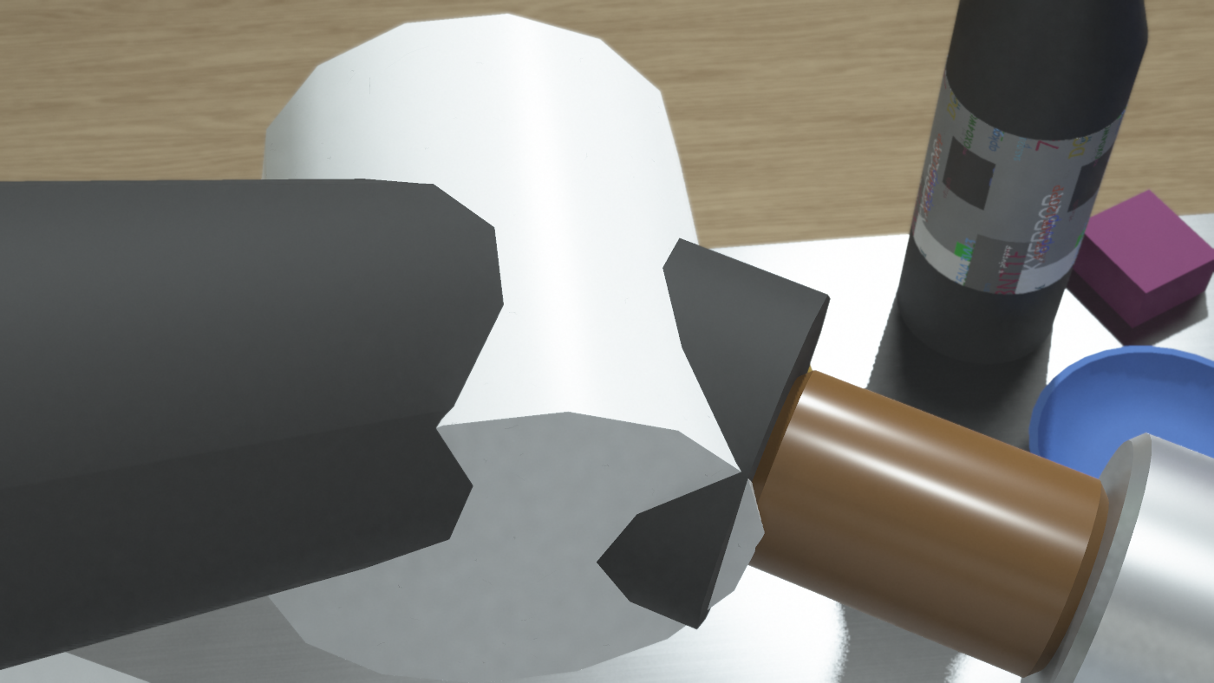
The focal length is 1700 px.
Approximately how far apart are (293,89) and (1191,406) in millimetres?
1297

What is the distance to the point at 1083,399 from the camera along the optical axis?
1.988 feet

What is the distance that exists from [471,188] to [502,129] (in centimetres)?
1.9

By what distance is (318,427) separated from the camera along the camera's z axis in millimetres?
301

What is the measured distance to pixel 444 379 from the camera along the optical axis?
33.0 cm

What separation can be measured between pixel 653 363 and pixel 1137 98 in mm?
1528

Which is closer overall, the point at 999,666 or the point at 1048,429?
the point at 999,666

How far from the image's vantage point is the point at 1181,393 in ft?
2.00

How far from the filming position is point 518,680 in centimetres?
54.7

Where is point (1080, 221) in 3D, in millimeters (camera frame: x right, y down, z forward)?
(161, -41, 580)

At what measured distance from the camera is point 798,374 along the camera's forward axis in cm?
39.1

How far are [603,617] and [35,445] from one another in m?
0.17

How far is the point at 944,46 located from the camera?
180.5 centimetres

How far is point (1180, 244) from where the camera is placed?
639mm

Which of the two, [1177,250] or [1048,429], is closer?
[1048,429]

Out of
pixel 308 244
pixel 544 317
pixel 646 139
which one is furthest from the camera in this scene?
pixel 646 139

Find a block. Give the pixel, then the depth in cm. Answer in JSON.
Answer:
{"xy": [1143, 258], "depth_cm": 63.5}

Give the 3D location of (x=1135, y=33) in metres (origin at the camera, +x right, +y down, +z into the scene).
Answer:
(0.162, -0.094, 0.522)
